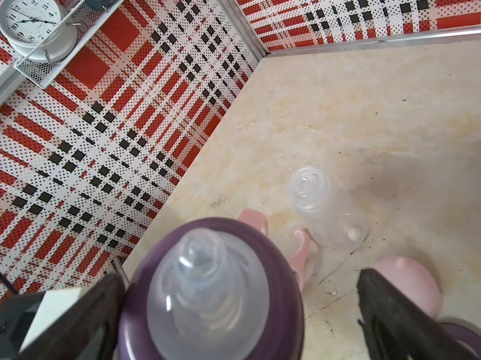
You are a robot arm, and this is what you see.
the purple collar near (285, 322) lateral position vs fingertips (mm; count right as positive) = 15
